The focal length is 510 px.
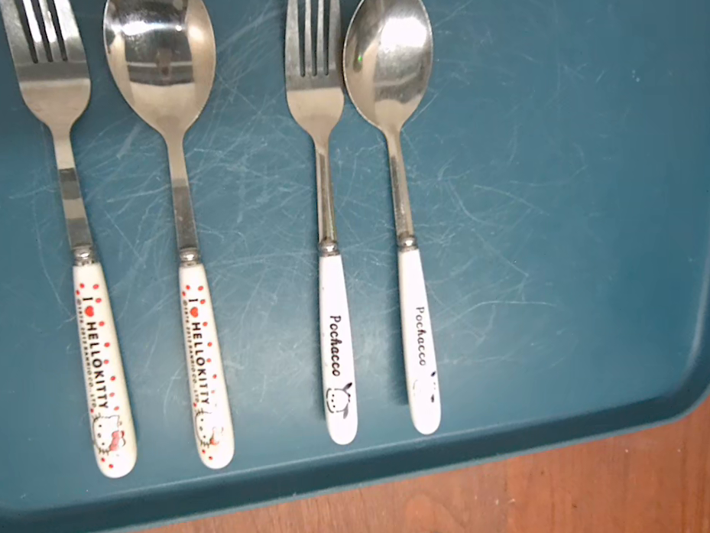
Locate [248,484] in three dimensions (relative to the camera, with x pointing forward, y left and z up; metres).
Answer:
(0.229, 0.048, -0.091)

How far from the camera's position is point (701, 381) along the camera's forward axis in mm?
303

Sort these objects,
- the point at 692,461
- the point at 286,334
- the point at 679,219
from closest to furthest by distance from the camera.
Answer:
the point at 286,334, the point at 679,219, the point at 692,461

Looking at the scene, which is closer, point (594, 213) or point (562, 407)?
point (594, 213)

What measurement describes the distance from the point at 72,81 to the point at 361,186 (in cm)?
11.5

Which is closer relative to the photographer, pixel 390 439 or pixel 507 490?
pixel 390 439

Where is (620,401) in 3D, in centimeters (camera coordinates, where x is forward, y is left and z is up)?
(29.3, -14.4, -6.8)

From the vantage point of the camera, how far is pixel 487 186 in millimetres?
236

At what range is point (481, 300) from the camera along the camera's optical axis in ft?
0.816

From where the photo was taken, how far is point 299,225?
21.2cm

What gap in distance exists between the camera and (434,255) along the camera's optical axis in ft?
0.772

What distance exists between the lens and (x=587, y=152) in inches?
9.76

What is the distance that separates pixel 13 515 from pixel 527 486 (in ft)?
0.812

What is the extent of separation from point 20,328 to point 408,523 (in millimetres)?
201

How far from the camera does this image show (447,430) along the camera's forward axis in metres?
0.260

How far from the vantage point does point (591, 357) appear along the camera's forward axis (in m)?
0.278

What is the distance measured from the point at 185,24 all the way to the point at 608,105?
192 millimetres

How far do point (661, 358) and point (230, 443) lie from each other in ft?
0.769

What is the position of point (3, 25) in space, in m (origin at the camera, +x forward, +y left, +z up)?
(0.164, 0.120, 0.077)

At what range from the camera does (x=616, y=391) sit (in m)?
0.290

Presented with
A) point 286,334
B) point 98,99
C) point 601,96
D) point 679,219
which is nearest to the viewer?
point 98,99

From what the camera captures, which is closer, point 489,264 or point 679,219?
point 489,264

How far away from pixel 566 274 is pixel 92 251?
21.5cm
